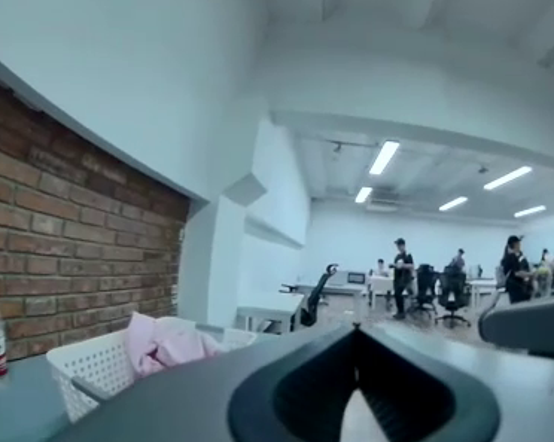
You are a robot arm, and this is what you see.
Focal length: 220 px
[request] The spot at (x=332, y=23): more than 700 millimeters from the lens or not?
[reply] yes
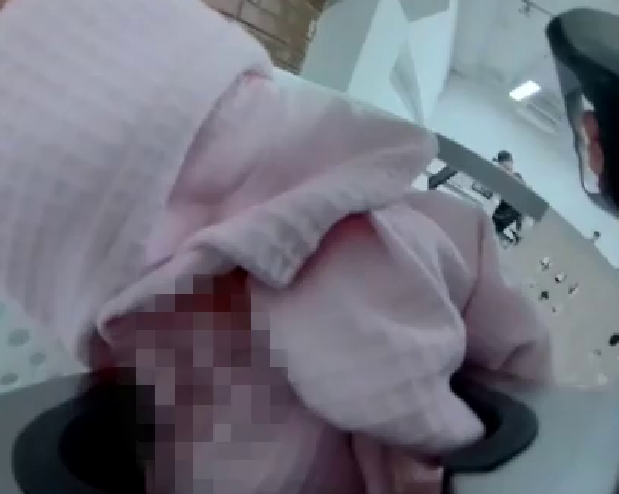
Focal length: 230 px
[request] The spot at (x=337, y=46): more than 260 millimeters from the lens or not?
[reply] yes
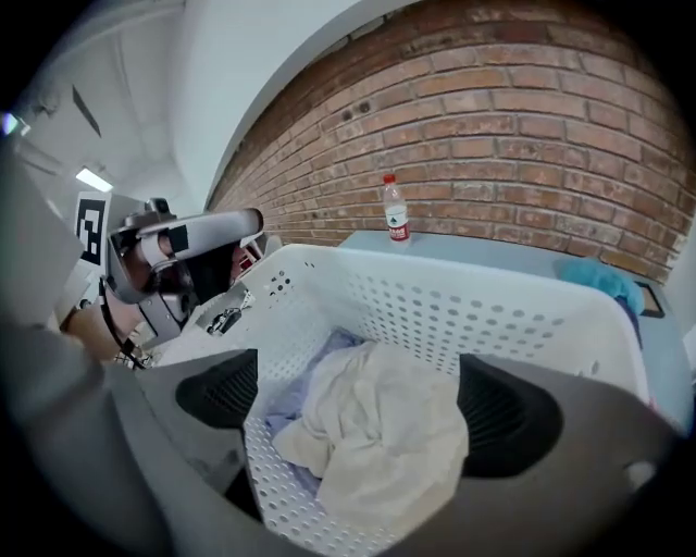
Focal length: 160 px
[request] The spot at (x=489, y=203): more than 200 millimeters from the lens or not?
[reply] yes
